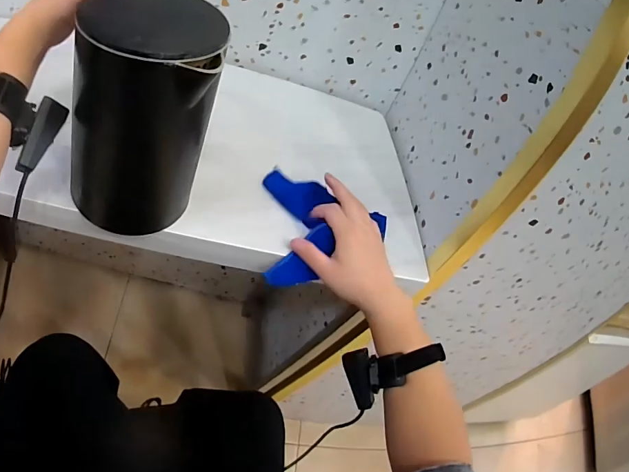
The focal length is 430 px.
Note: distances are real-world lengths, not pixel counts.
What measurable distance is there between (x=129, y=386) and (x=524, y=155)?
3.497 feet

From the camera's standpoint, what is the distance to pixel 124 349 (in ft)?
3.589

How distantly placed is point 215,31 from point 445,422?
42.0 centimetres

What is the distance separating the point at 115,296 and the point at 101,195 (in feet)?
3.053

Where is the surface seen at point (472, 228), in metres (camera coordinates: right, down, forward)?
(0.205, -0.004, 0.519)

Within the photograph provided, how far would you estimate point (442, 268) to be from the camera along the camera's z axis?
572 mm

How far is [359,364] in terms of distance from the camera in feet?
1.578

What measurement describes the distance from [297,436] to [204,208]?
933mm

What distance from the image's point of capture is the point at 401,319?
0.462 m

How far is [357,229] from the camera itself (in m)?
0.497

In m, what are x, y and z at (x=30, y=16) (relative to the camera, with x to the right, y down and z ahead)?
(-0.225, -0.186, 0.261)

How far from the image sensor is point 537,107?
0.431 m

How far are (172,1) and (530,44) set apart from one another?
0.425m

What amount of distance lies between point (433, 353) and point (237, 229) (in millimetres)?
270

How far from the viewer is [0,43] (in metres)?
0.248

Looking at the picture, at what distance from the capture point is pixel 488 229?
0.513 m

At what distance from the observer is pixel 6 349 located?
0.887 meters

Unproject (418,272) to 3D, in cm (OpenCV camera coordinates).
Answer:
(14.5, 5.1, 57.2)
